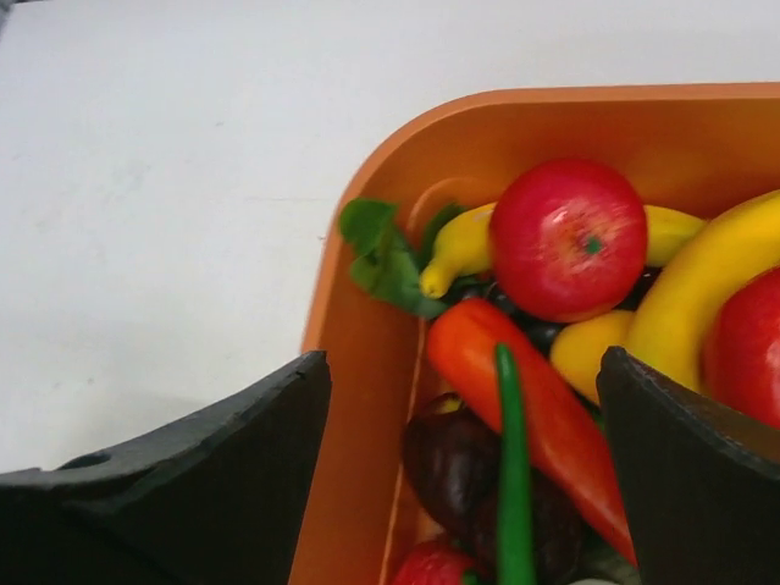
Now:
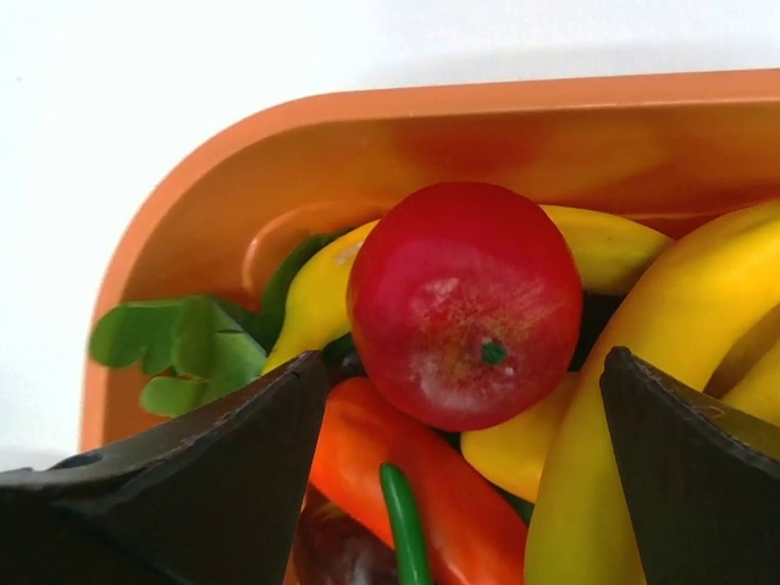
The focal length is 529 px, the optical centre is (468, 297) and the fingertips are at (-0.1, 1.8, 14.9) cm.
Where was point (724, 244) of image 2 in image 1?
[747, 213]
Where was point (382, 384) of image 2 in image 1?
[510, 275]
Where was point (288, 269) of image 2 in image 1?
[437, 223]
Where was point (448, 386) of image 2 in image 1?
[558, 270]
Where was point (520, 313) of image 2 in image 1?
[610, 223]
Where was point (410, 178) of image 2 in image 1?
[531, 162]
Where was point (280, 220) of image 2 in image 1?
[441, 184]
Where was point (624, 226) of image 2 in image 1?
[674, 213]
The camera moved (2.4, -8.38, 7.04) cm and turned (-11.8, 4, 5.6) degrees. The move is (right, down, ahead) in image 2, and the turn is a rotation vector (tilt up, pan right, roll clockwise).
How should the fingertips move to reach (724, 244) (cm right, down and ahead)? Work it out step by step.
Same point in image 1: (747, 213)
Lens distortion: small
Corrected for the turn = (747, 213) rotated by (11.8, -4, -5.6) degrees = (701, 74)
Parallax in y = 74 - 244 = -170 px
Pixels from centre = 74 - 297 = -223 px
Depth = (focal length * move down - pixels from centre * move ahead) / parallax = (529 * (-8.38) - (-223) * 7.04) / (-170) = (-4433.02 - (-1569.92)) / (-170) = -2863.1 / (-170) = 16.8 cm
Right of the camera = (x - centre x) * depth / focal length = (724 - 468) * 16.8 / 529 = 8.1 cm
Down from the camera = (y - centre y) * depth / focal length = (244 - 297) * 16.8 / 529 = -1.7 cm
Offset = (right, down, depth) - fingertips = (8.1, -1.7, 16.8) - (-0.1, 1.8, 14.9) = (8.2, -3.5, 1.9) cm
Between the fingers? no
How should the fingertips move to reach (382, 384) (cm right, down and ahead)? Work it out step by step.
Same point in image 1: (510, 275)
Lens distortion: small
Corrected for the turn = (510, 275) rotated by (11.8, -4, -5.6) degrees = (466, 161)
Parallax in y = 161 - 384 = -223 px
Pixels from centre = 161 - 297 = -136 px
Depth = (focal length * move down - pixels from centre * move ahead) / parallax = (529 * (-8.38) - (-136) * 7.04) / (-223) = (-4433.02 - (-957.44)) / (-223) = -3475.58 / (-223) = 15.6 cm
Right of the camera = (x - centre x) * depth / focal length = (382 - 468) * 15.6 / 529 = -2.5 cm
Down from the camera = (y - centre y) * depth / focal length = (384 - 297) * 15.6 / 529 = 2.6 cm
Offset = (right, down, depth) - fingertips = (-2.5, 2.6, 15.6) - (-0.1, 1.8, 14.9) = (-2.4, 0.8, 0.7) cm
Between the fingers? maybe
